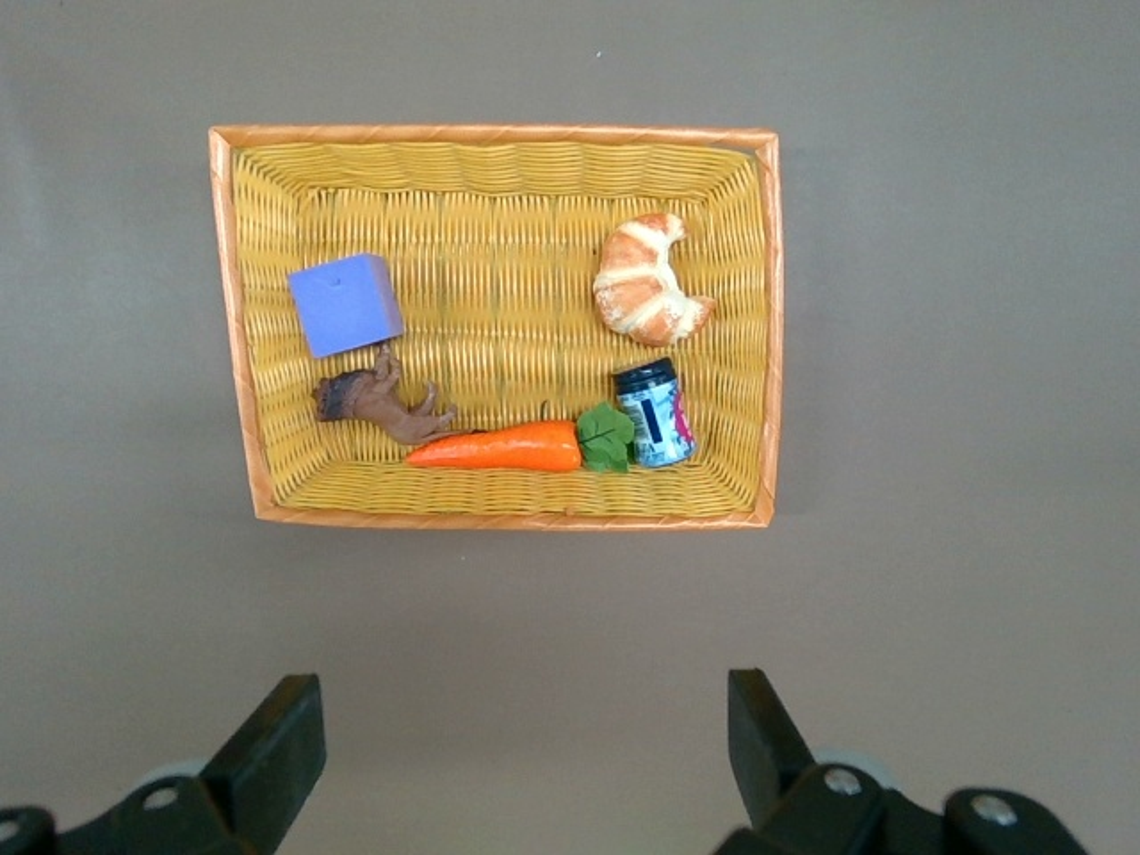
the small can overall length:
3.0 inches
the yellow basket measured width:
15.3 inches
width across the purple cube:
2.7 inches
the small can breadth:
1.5 inches
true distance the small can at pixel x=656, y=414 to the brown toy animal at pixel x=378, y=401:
8.4 inches
